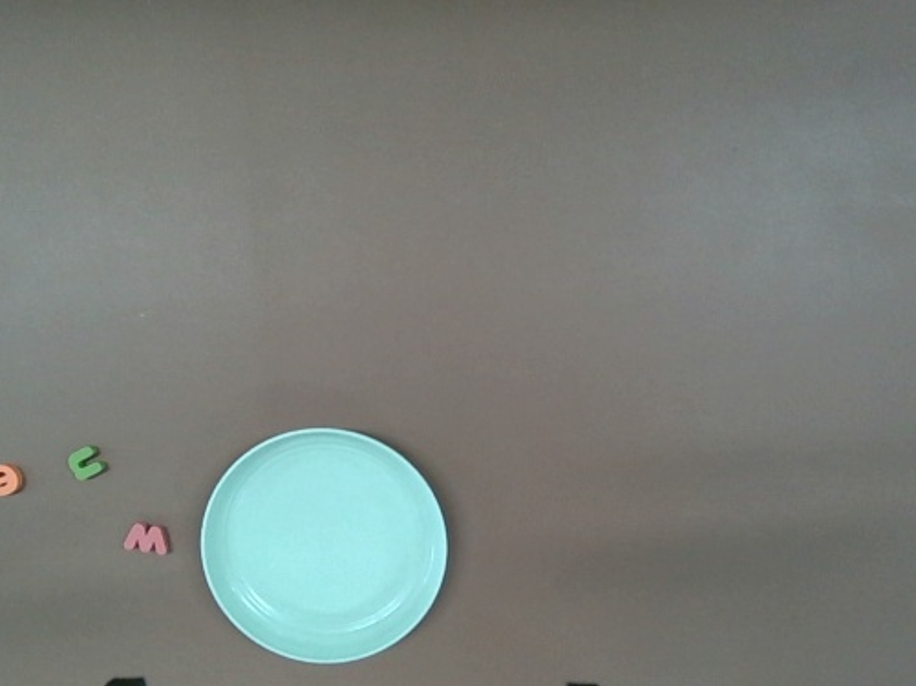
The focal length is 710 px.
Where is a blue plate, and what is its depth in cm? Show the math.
Position in the image: (324, 544)
Endpoints: (238, 460), (408, 631)
Size in the image = √((408 - 238)² + (631 - 460)²) = 241 px
Physical size ≈ 19.9 cm
Depth = focal length · physical size / size in the image = 710 · 19.9 / 241 = 58.6 cm
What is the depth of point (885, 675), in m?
0.608
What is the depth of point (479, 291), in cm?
55.7
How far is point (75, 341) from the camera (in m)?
0.568
